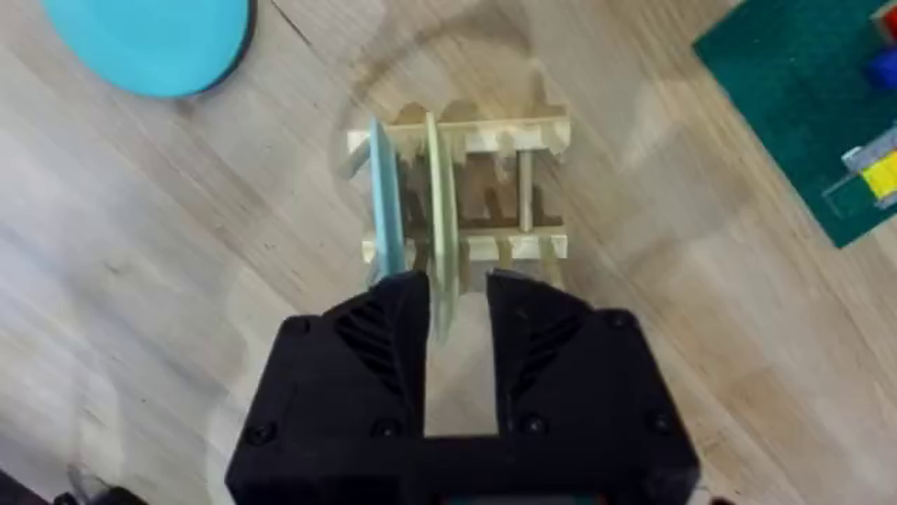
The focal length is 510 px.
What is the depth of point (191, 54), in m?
0.286
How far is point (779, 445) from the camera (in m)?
0.382
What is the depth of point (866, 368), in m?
0.352
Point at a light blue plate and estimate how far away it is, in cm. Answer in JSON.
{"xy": [163, 46], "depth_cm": 28.6}
